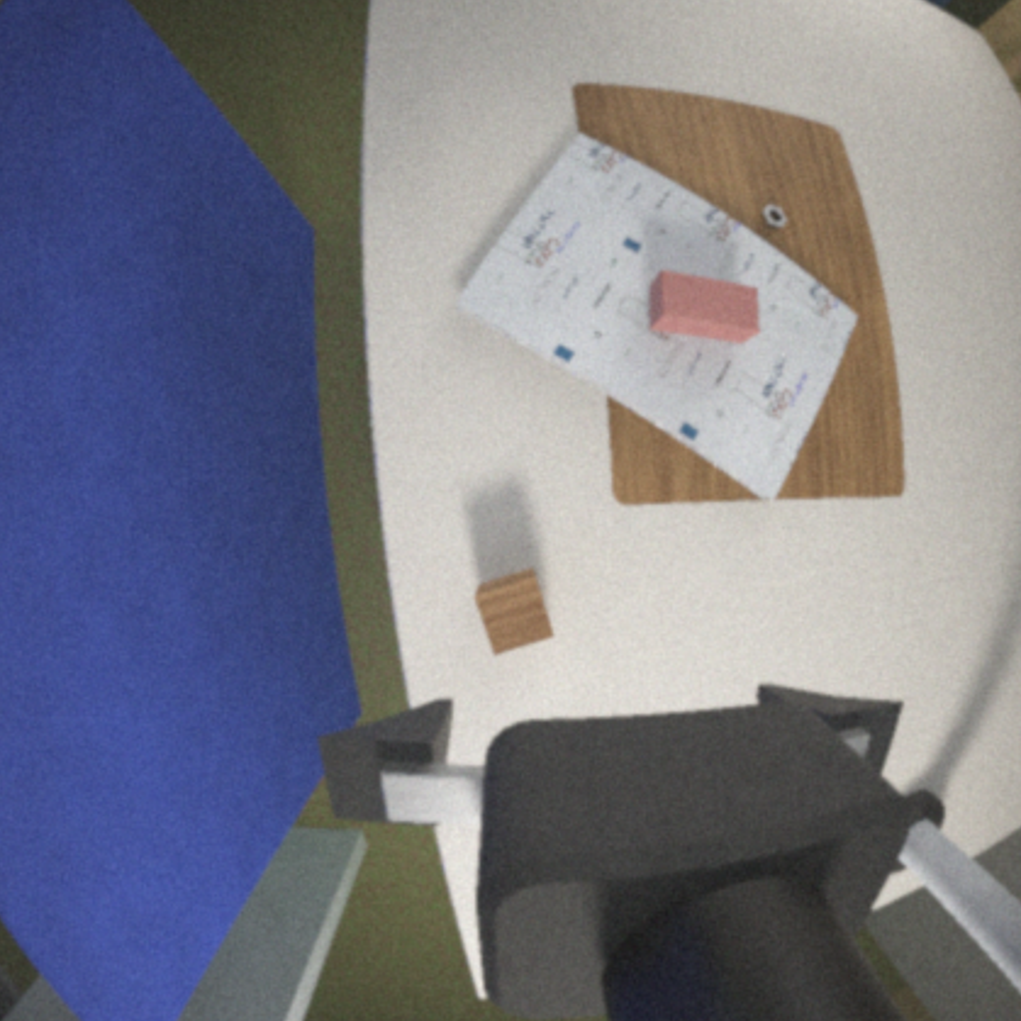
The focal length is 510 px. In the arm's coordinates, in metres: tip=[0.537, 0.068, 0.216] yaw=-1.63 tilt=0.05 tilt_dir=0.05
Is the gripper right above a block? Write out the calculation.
Block: at (512, 612)
Where the gripper would land: (568, 606)
Offset right in the image ≈ -0.033 m
Offset up in the image ≈ 0.006 m
Image right, in the arm's axes = (cos(yaw), sin(yaw)) = (cos(-1.63), sin(-1.63)) = (-0.059, -0.998)
Image up, in the arm's axes = (-sin(yaw), cos(yaw)) = (0.998, -0.059)
Move = offset right * image right + offset up * image up = -0.033 * (-0.059, -0.998) + 0.006 * (0.998, -0.059) = (0.008, 0.033) m
New position = tip + move = (0.537, 0.068) + (0.008, 0.033) = (0.545, 0.101) m
Length of the move = sqrt(0.008^2 + 0.033^2) = 0.034 m
Lined up (within 0.02 m)? 0.034 >= 0.02, so no
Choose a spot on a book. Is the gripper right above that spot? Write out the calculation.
Book: at (600, 310)
Where the gripper would land: (568, 606)
Offset right in the image ≈ 0.019 m
Offset up in the image ≈ 0.176 m
Image right, in the arm's axes = (cos(yaw), sin(yaw)) = (cos(-1.63), sin(-1.63)) = (-0.059, -0.998)
Image up, in the arm's axes = (-sin(yaw), cos(yaw)) = (0.998, -0.059)
Move = offset right * image right + offset up * image up = 0.019 * (-0.059, -0.998) + 0.176 * (0.998, -0.059) = (0.175, -0.029) m
New position = tip + move = (0.537, 0.068) + (0.175, -0.029) = (0.712, 0.039) m
Length of the move = sqrt(0.175^2 + (-0.029)^2) = 0.177 m
Lined up (within 0.02 m)? 0.177 >= 0.02, so no
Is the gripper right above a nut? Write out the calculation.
Nut: at (773, 213)
Where the gripper would land: (568, 606)
Offset right in the image ≈ 0.148 m
Offset up in the image ≈ 0.270 m
Image right, in the arm's axes = (cos(yaw), sin(yaw)) = (cos(-1.63), sin(-1.63)) = (-0.059, -0.998)
Image up, in the arm's axes = (-sin(yaw), cos(yaw)) = (0.998, -0.059)
Move = offset right * image right + offset up * image up = 0.148 * (-0.059, -0.998) + 0.270 * (0.998, -0.059) = (0.261, -0.164) m
New position = tip + move = (0.537, 0.068) + (0.261, -0.164) = (0.798, -0.096) m
Length of the move = sqrt(0.261^2 + (-0.164)^2) = 0.308 m
Lined up (within 0.02 m)? 0.308 >= 0.02, so no
